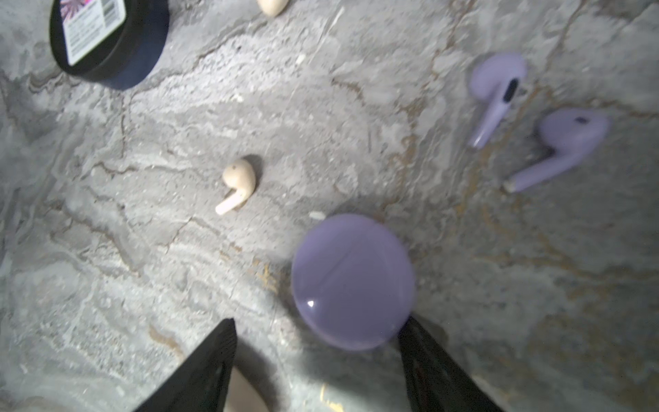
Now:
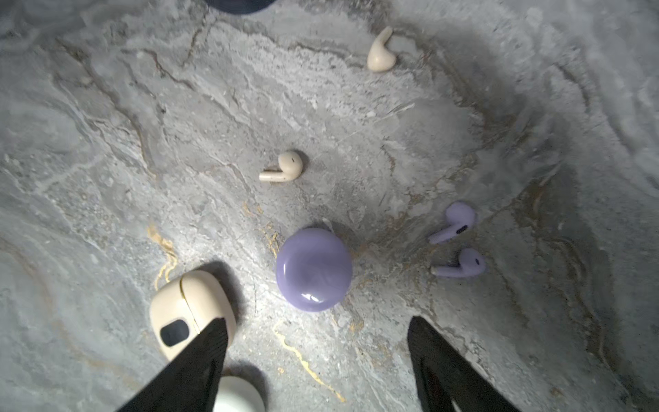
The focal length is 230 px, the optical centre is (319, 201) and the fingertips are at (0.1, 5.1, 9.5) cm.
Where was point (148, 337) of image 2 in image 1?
out of view
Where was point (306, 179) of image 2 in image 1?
[268, 180]
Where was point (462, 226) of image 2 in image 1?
[508, 83]
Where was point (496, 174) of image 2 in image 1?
out of view
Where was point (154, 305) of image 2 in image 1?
out of view
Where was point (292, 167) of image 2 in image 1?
[236, 175]
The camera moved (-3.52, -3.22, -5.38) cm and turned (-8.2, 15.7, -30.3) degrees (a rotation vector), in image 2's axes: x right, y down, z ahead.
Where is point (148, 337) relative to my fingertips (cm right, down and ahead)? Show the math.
Same point in image 1: out of view, so can't triangulate
Estimated depth ≈ 16.3 cm
Right of the camera ≈ -12.1 cm
Down from the camera ≈ 9.0 cm
From the fingertips = (right, down, depth) - fingertips = (-12.1, 9.0, 16.3) - (0.1, 5.1, 9.5) = (-12.2, 3.9, 6.8) cm
Would closing now pinch that exact spot? no
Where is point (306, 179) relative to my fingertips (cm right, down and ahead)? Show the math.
Same point in image 1: (268, 180)
Lens distortion: small
With the camera's turn undone = (268, 180) rotated by (8.2, -15.7, 30.3) degrees = (226, 100)
Disparity in x = 226 - 306 = -80 px
Pixels from centre = 226 - 319 = -93 px
Depth = (focal length · move right - pixels from centre · move ahead) / disparity = (230 · (-3.52) - (-93) · (-5.38)) / (-80) = (-809.6 - 500.34) / (-80) = -1309.94 / (-80) = 16.4 cm
Right of the camera = (x - centre x) · depth / focal length = (306 - 319) · 16.4 / 230 = -0.9 cm
Down from the camera = (y - centre y) · depth / focal length = (179 - 201) · 16.4 / 230 = -1.6 cm
From the fingertips = (right, down, depth) - fingertips = (-0.9, -1.6, 16.4) - (0.1, 5.1, 9.5) = (-1.0, -6.7, 6.9) cm
Would closing now pinch that exact spot? no
